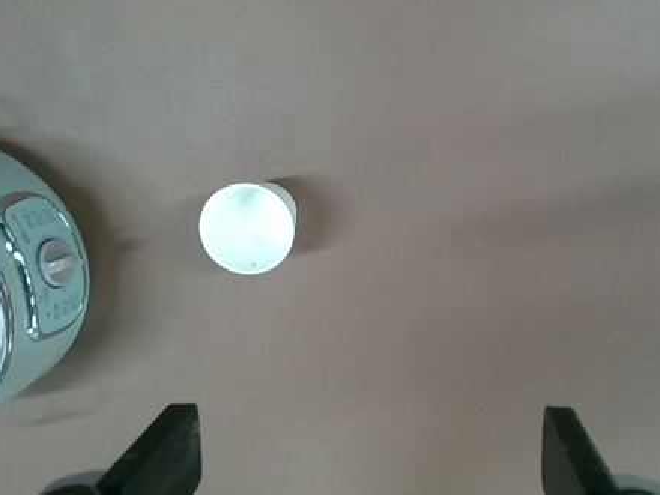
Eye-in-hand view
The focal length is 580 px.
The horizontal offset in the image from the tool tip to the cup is one hundred twenty-two millimetres to the left.
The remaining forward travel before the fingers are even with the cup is three hundred eighteen millimetres.
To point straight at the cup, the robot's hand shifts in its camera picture up.
